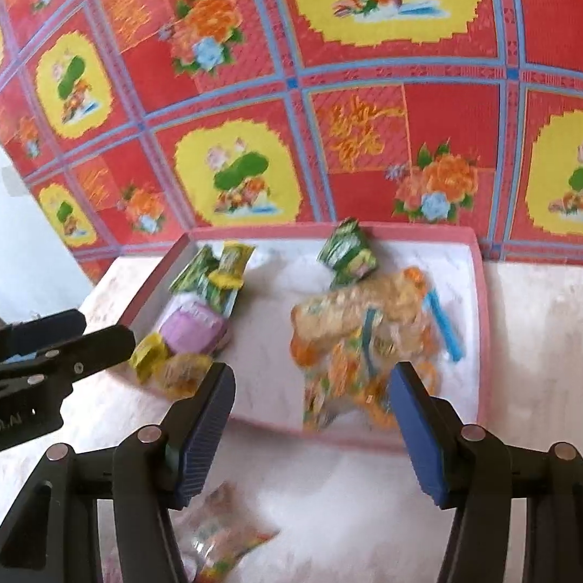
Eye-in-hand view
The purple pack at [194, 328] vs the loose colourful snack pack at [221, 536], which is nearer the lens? The loose colourful snack pack
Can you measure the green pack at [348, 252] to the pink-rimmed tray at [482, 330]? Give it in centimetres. Approx. 10.9 centimeters
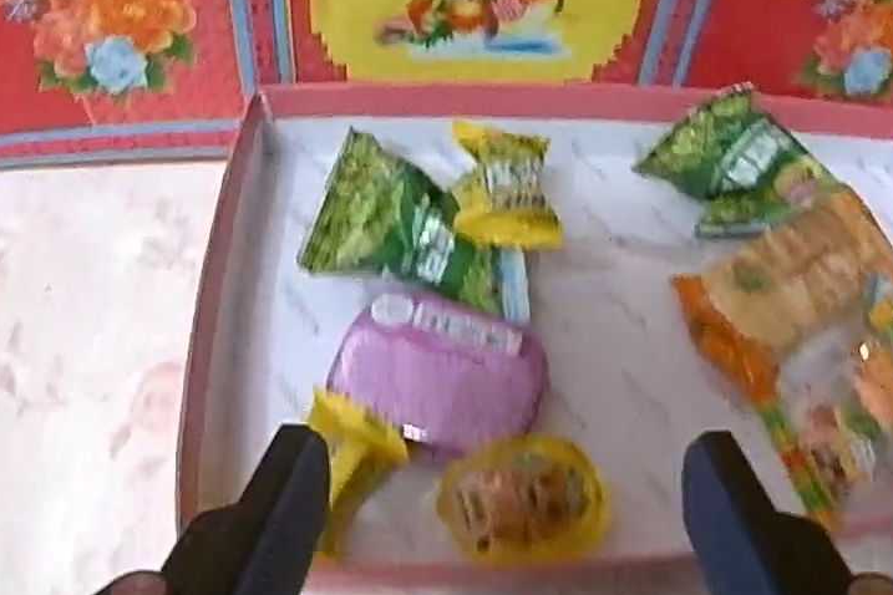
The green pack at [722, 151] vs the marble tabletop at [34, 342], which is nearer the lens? The marble tabletop
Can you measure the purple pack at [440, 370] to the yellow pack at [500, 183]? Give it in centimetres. Approx. 5.9 centimeters
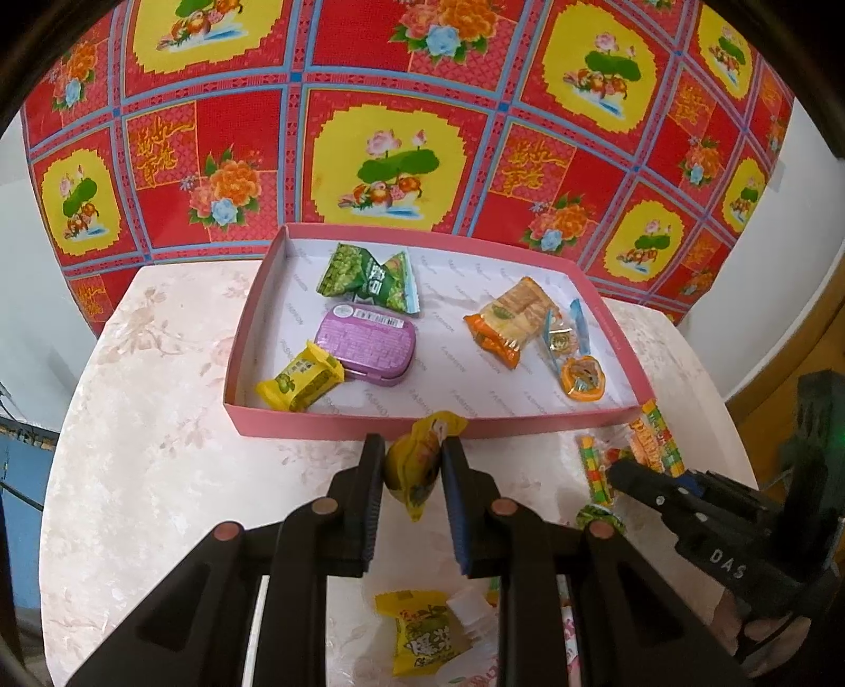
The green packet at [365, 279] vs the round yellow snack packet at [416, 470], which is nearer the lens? The round yellow snack packet
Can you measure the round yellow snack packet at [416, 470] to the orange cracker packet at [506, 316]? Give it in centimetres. Approx. 15.2 centimeters
